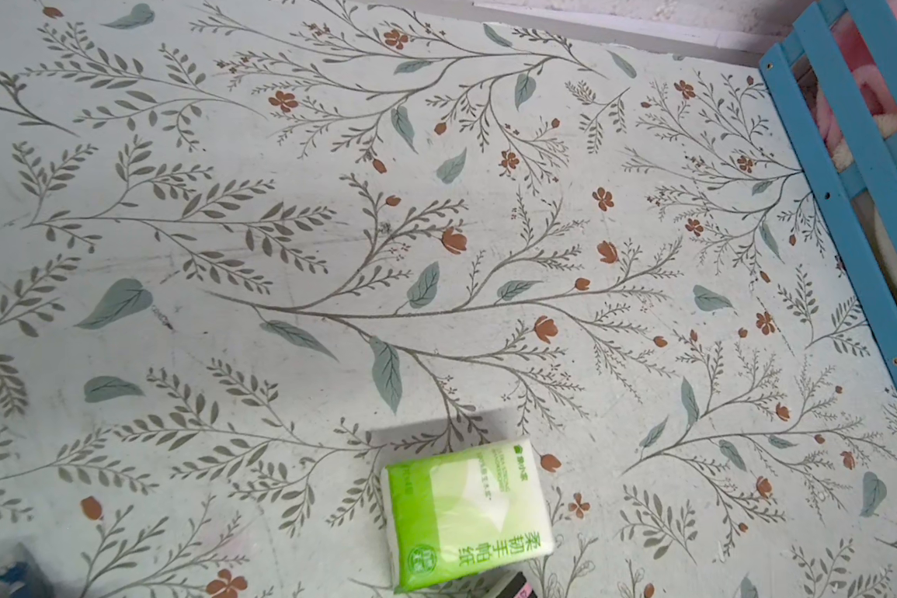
longest extent of the green pack @ [464, 504]	7.6 cm
camera-to-green pack @ [464, 504] distance	24.5 cm
